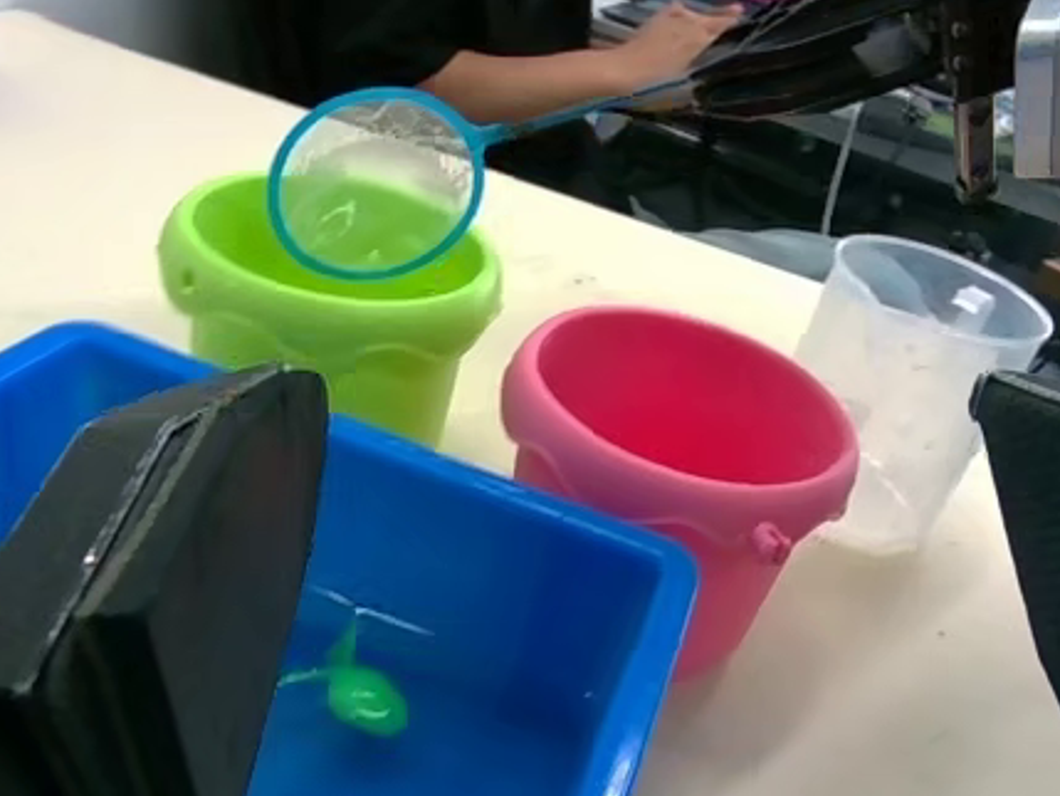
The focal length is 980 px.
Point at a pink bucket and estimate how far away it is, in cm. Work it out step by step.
Location: (618, 384)
Endpoints: (574, 313), (781, 568)
Span in the image = sqrt((781 - 574)^2 + (568 - 313)^2) = 328 px
True span ≈ 10.7 cm
Depth = focal length * true span / span in the image = 980 * 10.7 / 328 = 32.0 cm
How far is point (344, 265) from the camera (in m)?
0.329
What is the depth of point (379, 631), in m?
0.271
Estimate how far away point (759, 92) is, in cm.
30.2
